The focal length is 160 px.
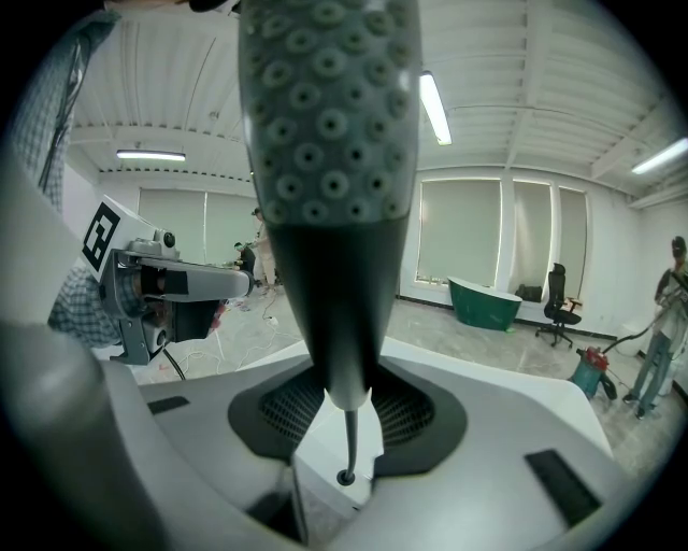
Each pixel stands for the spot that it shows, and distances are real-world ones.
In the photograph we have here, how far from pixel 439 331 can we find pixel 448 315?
80.6 centimetres

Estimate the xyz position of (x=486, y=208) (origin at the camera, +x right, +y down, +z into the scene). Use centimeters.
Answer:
(283.5, -133.8, 251.4)

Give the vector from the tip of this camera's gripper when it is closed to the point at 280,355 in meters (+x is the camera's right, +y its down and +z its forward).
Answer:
(-0.329, 0.363, 0.644)

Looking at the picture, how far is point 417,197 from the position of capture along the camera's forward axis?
11.097ft

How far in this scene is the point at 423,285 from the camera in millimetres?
3454

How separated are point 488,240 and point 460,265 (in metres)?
0.768

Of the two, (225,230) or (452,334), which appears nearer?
(452,334)

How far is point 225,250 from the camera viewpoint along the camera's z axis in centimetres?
432.4

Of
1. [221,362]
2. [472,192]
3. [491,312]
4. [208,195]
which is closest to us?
[221,362]

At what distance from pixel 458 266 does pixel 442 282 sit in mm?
496

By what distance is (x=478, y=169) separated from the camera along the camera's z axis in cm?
242.1

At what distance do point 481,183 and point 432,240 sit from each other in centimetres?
162.2

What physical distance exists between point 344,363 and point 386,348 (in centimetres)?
99.0

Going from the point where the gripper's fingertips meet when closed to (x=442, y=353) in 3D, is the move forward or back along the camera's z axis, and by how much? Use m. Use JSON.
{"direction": "forward", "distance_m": 1.589}

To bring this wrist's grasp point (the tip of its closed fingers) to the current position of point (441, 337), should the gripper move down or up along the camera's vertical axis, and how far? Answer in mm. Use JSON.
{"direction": "down", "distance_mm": 850}

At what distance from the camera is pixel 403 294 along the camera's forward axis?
3.755 meters

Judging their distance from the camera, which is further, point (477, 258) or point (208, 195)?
point (208, 195)

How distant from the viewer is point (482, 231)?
2.643 meters

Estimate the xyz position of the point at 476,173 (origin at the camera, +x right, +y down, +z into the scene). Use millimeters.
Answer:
(2712, -2085, 2475)

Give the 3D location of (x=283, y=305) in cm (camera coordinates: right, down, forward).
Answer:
(-124.3, 60.8, 310.0)

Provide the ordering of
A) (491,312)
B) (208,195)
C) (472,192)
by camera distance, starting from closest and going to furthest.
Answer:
(491,312) → (472,192) → (208,195)

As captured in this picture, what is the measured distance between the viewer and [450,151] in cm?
233.4

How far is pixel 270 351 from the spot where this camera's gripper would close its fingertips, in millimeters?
1935

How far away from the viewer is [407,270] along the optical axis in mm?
3682

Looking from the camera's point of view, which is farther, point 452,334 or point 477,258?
point 477,258

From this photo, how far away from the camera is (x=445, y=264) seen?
3198mm

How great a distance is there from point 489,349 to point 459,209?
2.723 m
